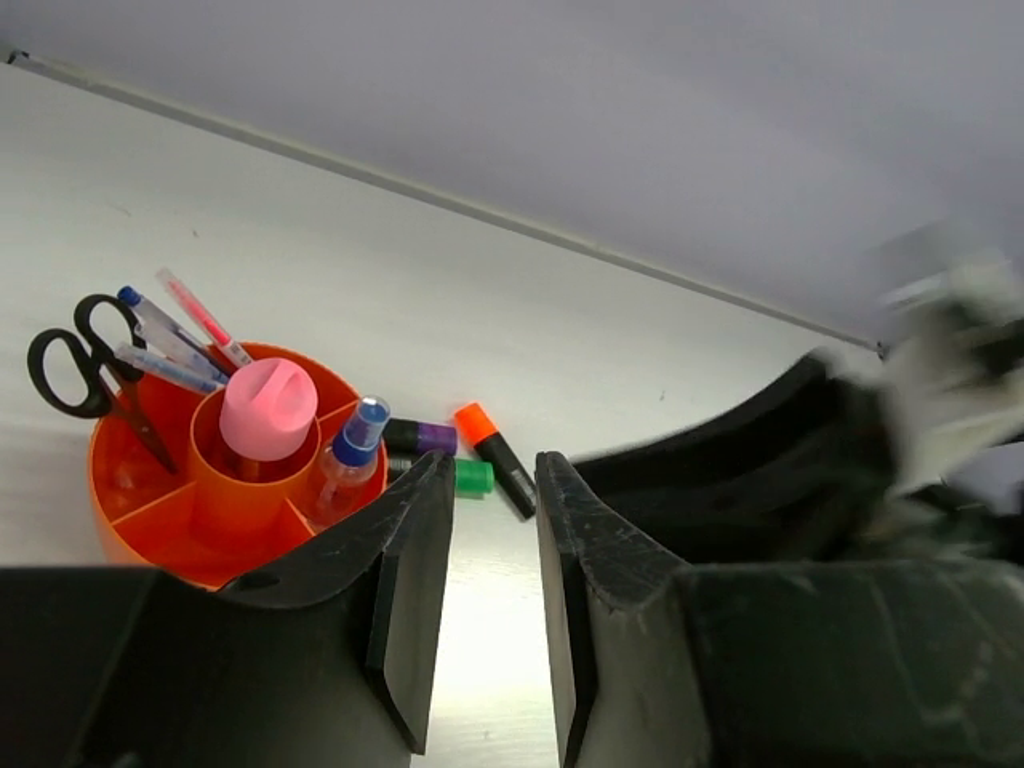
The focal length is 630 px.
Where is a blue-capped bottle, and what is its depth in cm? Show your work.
Pixel: (346, 464)
Endpoints: (322, 454), (373, 473)
Apparent size = sqrt((373 - 322)**2 + (473 - 454)**2) = 54 px
Actual size ~ 3.0 cm
Depth = focal length * actual size / apparent size = 630 * 3.0 / 54 = 35.0 cm
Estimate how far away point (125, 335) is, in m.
0.436
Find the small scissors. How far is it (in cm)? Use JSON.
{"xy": [101, 404], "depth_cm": 31.0}
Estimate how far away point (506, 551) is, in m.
0.478
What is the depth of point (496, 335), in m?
0.603
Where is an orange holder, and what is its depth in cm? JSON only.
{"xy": [200, 524], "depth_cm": 33.1}
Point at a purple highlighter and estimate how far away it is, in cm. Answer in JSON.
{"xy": [407, 436], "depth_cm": 47.6}
